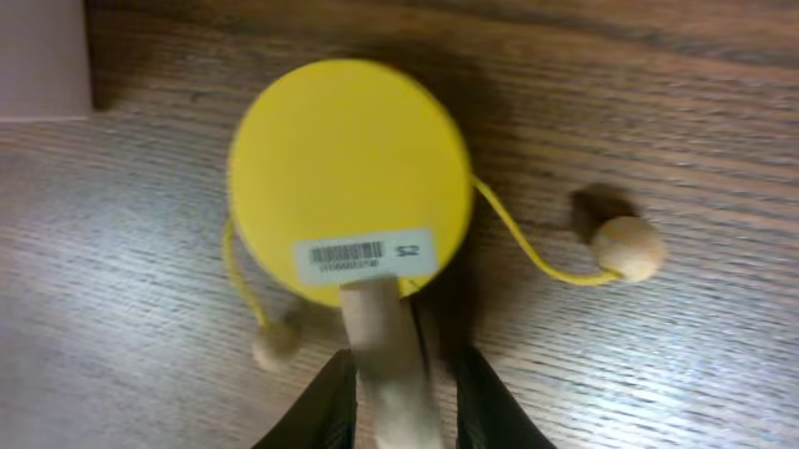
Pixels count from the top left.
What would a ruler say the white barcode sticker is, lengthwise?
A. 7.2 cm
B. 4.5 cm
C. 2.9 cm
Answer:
C. 2.9 cm
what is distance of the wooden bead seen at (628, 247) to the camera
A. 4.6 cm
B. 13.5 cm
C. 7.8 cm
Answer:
C. 7.8 cm
